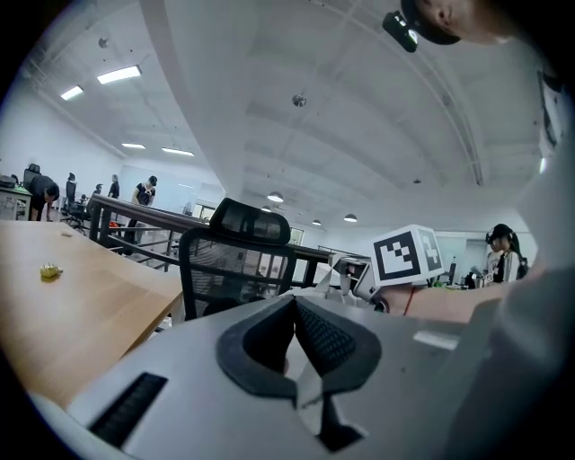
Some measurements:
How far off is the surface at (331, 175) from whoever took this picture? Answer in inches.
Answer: Approx. 169.2 inches.
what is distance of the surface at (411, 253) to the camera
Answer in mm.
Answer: Approx. 125 millimeters.
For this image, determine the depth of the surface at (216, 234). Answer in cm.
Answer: Approx. 48.0 centimeters.
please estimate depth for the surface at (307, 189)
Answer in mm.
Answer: Approx. 5323 millimeters.
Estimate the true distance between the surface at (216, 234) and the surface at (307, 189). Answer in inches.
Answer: Approx. 205.1 inches.
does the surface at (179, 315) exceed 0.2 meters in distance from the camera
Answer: Yes.
